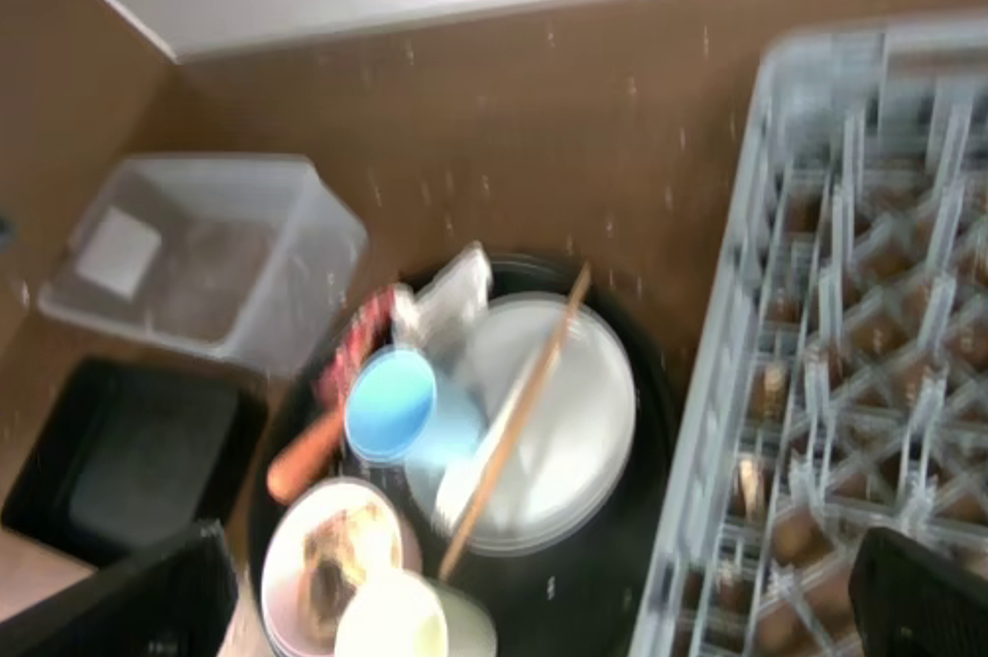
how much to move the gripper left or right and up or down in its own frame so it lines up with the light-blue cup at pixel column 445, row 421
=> Move the gripper 6.1 cm to the left and 16.7 cm down.
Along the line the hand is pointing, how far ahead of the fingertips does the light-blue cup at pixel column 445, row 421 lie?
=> 28.9 cm from the fingertips.
